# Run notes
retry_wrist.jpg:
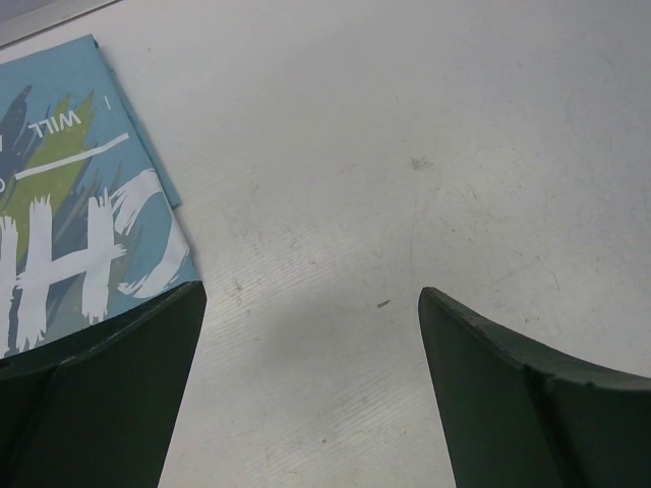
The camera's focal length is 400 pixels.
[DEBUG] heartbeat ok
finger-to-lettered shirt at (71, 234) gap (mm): 260
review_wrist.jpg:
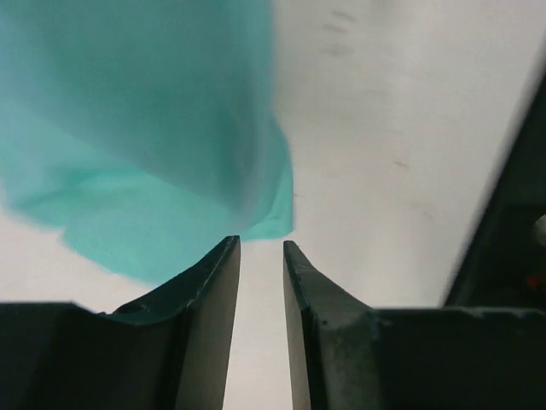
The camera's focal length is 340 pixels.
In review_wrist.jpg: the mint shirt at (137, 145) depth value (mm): 221
